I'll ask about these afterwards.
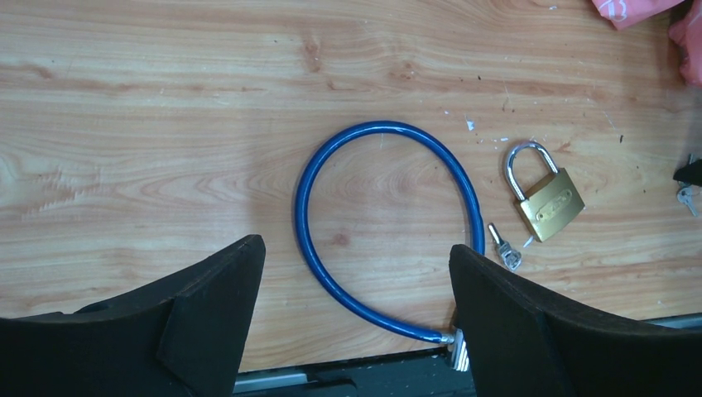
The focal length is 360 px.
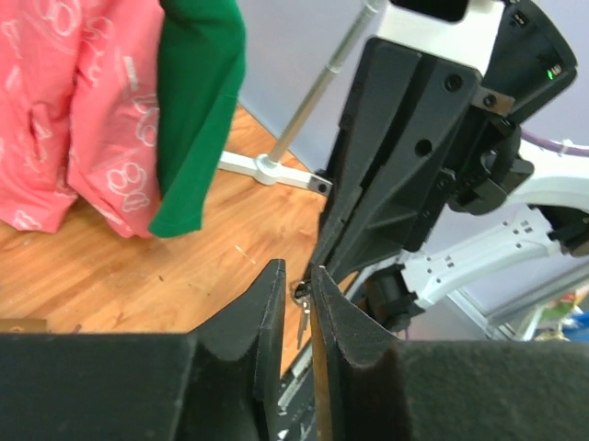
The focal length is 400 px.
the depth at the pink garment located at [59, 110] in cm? Maybe 37.7 cm.
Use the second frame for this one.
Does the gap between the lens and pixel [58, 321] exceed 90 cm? No.
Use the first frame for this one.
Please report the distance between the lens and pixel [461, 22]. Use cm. About 35.2 cm.
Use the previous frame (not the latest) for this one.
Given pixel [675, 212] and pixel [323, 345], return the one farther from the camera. My answer is pixel [675, 212].
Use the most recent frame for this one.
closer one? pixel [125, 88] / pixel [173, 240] Pixel [125, 88] is nearer.
